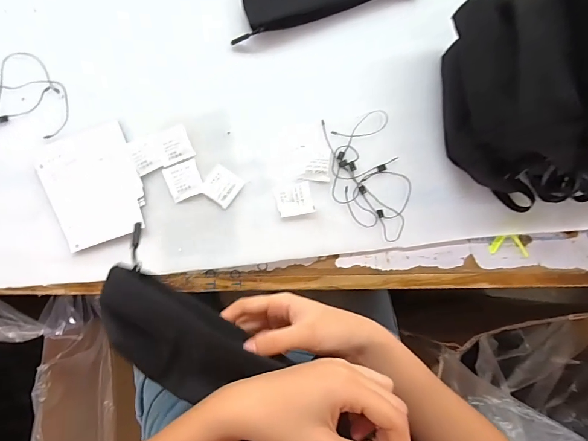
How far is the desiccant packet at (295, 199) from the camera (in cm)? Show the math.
Endpoints: (275, 203), (311, 195)
Physical size: about 4.4 cm
Size in the image = sqrt((311 - 275)^2 + (203 - 195)^2) = 37 px
Focal length: about 350 px
Distance = focal length * physical size / size in the image = 350 * 4.4 / 37 = 41.6 cm
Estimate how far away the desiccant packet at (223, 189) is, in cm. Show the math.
Endpoints: (207, 175), (236, 196)
Physical size: about 4.3 cm
Size in the image = sqrt((236 - 207)^2 + (196 - 175)^2) = 36 px
Distance = focal length * physical size / size in the image = 350 * 4.3 / 36 = 41.8 cm
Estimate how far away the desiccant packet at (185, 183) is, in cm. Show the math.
Endpoints: (177, 163), (190, 198)
Physical size: about 4.4 cm
Size in the image = sqrt((190 - 177)^2 + (198 - 163)^2) = 37 px
Distance = focal length * physical size / size in the image = 350 * 4.4 / 37 = 41.6 cm
